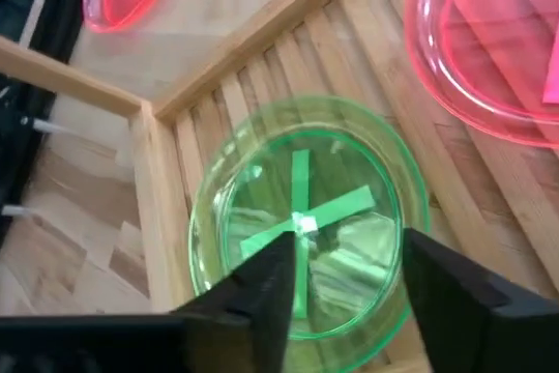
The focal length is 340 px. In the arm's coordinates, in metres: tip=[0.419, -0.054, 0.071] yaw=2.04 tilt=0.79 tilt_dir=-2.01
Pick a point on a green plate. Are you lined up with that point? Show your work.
Green plate: at (311, 230)
Spot straight below the gripper: (418, 251)
Gap right in the image ≈ -0.064 m
Gap up in the image ≈ 0.013 m
Image right, in the arm's axes = (cos(yaw), sin(yaw)) = (cos(2.04), sin(2.04)) = (-0.452, 0.892)
Image up, in the arm's axes = (-sin(yaw), cos(yaw)) = (-0.892, -0.452)
Move = gap right × image right + gap up × image up = -0.064 × (-0.452, 0.892) + 0.013 × (-0.892, -0.452) = (0.017, -0.063) m
Goal = tip + move = (0.419, -0.054) + (0.017, -0.063) = (0.436, -0.117) m
Distance to move = √(0.017² + (-0.063)²) = 0.065 m
Lined up (within 0.02 m)? 0.065 ≥ 0.02, so no
